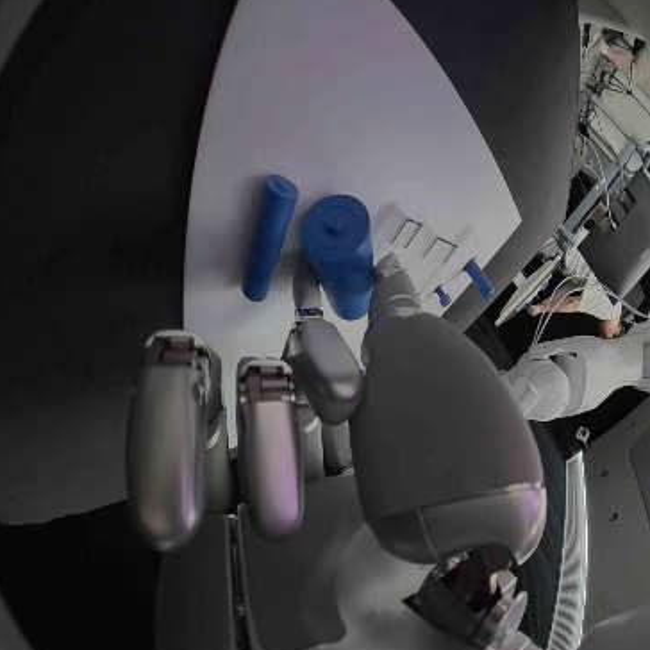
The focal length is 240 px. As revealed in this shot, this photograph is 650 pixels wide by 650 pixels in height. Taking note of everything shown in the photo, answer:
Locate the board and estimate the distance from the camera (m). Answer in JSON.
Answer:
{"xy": [349, 84], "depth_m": 0.080}

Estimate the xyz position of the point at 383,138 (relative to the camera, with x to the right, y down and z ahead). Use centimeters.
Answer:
(2.7, -7.6, 10.5)

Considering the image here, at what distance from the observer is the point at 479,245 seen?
250 mm

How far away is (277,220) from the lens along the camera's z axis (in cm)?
9.4

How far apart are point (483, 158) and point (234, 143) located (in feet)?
0.581

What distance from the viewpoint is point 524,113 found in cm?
12.5

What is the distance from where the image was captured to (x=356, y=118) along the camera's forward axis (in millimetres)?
93

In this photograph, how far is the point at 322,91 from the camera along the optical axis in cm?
7.9

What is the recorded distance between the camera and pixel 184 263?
103 mm

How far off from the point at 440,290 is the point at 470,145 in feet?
0.489

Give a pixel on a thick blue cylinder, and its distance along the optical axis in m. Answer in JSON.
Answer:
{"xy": [340, 250], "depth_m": 0.105}

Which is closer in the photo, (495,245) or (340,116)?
(340,116)

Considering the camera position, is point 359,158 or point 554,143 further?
point 554,143

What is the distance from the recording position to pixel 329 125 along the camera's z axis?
9.1cm

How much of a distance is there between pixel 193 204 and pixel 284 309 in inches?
3.51

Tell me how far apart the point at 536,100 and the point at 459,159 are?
4.09 inches

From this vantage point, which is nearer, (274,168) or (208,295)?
(274,168)

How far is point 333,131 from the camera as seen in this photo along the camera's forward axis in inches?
3.67

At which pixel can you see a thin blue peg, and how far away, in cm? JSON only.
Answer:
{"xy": [266, 234], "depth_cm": 9.8}

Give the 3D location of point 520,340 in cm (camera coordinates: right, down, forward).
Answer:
(203.1, 11.8, 197.1)
